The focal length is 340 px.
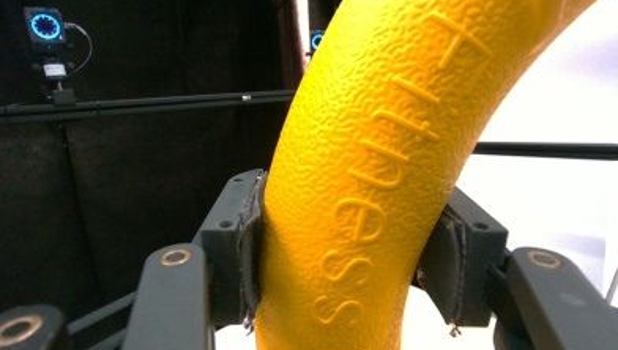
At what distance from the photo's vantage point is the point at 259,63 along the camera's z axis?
1214 mm

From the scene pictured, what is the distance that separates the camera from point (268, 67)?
1.237 meters

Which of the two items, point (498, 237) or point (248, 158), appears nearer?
point (498, 237)

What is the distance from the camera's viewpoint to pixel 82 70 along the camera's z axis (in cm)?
90.2

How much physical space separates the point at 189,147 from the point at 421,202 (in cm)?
112.6

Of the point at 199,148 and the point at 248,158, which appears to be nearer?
the point at 199,148

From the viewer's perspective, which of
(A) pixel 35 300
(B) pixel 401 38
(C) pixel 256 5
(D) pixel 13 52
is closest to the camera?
(B) pixel 401 38

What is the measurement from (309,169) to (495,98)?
1.51 inches

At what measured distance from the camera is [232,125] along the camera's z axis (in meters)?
1.182

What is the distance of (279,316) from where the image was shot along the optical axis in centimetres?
7.7

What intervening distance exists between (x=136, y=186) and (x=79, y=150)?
0.592 feet

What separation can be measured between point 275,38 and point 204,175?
0.552 meters

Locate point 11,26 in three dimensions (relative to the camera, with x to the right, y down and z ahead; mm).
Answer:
(-705, -354, 810)

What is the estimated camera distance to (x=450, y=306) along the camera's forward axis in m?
0.075

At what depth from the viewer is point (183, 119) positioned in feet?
3.538

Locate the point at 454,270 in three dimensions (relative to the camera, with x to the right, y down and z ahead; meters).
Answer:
(0.031, 0.020, 0.072)

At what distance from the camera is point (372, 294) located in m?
0.071

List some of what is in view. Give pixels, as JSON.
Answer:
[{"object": "yellow ring", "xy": [377, 202]}]
